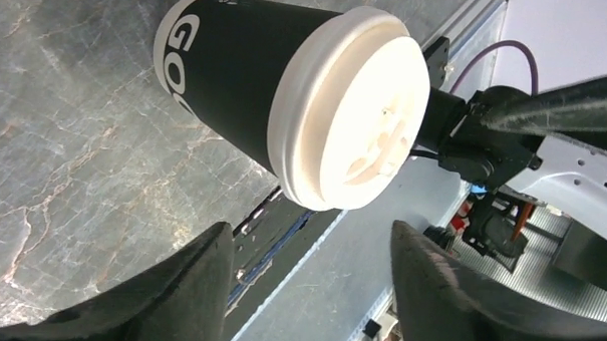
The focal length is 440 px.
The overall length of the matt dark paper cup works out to thirteen centimetres.
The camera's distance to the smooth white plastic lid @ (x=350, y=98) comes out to sixteen centimetres.
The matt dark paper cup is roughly seven centimetres across.
